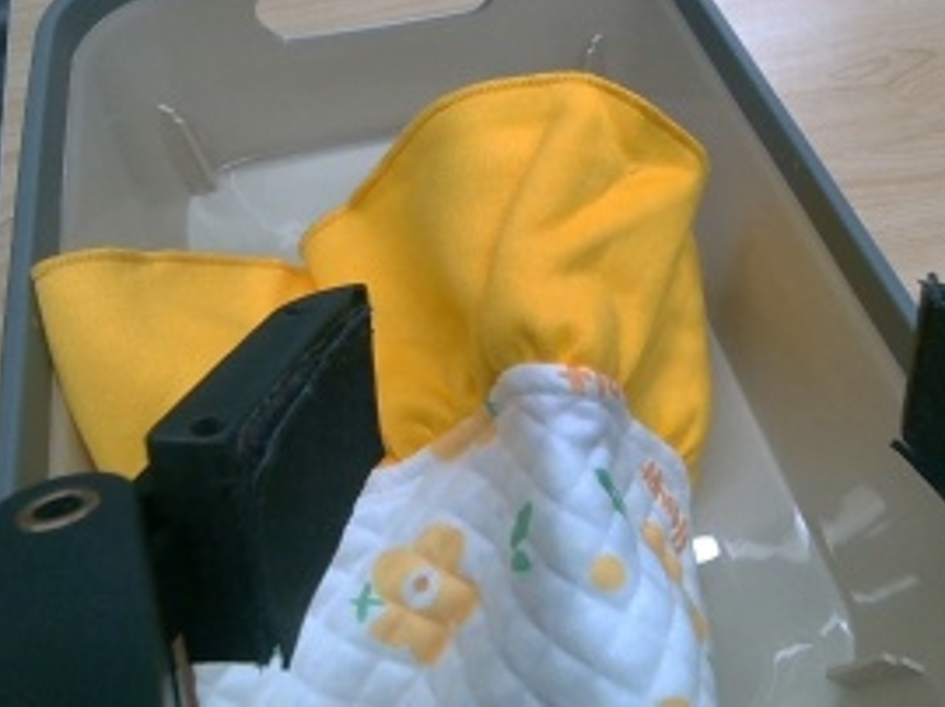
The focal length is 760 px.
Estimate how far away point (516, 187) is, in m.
0.18
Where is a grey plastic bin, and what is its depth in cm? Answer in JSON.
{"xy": [211, 120], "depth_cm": 27.8}
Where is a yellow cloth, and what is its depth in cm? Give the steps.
Pixel: (509, 232)
Edges: (36, 278), (698, 270)
Span in pixels = sqrt((698 - 36)**2 + (278 - 270)**2) = 662 px
True span ~ 16.2 cm
Depth = focal length * true span / span in pixels = 760 * 16.2 / 662 = 18.6 cm
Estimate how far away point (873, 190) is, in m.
0.32
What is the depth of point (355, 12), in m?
0.28
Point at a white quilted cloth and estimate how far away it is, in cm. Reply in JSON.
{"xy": [509, 596], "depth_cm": 15.6}
